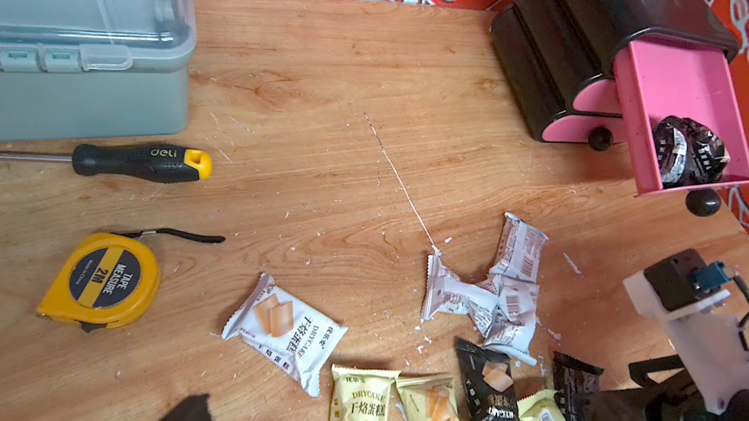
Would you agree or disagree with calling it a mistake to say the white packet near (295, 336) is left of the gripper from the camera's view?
disagree

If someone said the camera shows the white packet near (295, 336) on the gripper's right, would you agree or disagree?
disagree

